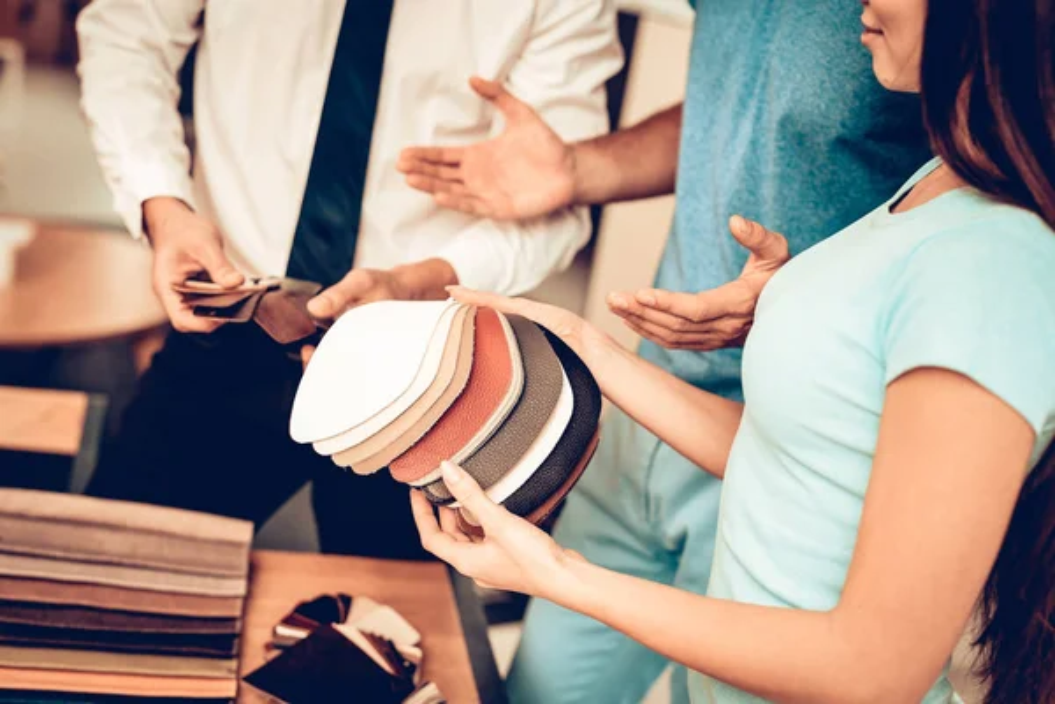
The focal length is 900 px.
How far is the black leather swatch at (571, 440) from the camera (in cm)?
86.2
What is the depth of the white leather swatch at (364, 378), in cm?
88.0
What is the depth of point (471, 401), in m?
0.841
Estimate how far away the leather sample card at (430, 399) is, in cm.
83.8
